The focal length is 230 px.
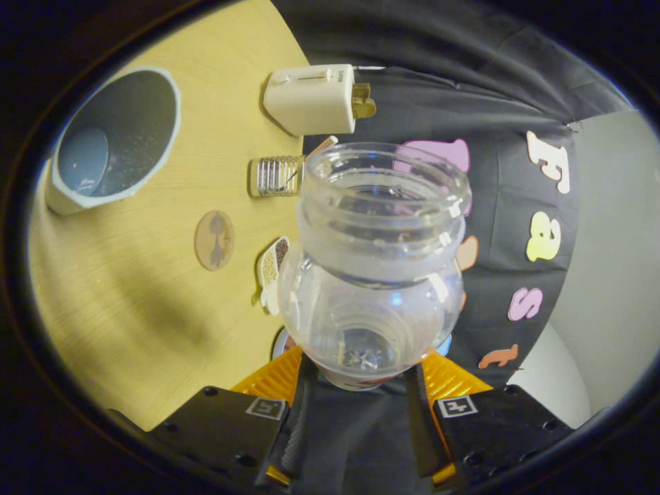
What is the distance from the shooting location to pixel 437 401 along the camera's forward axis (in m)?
0.059

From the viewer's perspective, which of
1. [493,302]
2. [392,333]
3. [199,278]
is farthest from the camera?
[493,302]

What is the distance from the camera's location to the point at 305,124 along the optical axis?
1.374ft

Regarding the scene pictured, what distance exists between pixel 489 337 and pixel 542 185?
843 mm

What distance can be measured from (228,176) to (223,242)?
0.367 ft

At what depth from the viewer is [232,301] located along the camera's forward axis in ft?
1.046

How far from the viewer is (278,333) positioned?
474 millimetres

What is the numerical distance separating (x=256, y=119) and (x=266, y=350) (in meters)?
0.512

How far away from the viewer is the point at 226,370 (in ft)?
0.873

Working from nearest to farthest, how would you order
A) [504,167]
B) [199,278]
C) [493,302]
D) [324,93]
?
[199,278], [324,93], [504,167], [493,302]

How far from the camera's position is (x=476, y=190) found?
0.674m

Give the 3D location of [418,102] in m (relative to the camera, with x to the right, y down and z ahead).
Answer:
(0.303, -0.645, 0.638)

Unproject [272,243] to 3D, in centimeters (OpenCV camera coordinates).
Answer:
(-12.2, -1.1, 46.7)

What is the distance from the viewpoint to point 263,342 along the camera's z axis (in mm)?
402

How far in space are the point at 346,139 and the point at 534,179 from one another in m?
0.812

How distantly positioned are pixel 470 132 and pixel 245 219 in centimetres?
84.9

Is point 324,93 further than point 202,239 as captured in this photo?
Yes

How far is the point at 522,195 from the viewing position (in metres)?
0.644

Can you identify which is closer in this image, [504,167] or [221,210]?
[221,210]

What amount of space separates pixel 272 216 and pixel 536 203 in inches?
39.69

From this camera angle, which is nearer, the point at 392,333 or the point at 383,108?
the point at 392,333

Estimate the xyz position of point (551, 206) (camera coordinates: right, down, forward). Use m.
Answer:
(0.969, -0.233, 0.626)

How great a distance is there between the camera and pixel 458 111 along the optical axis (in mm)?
620
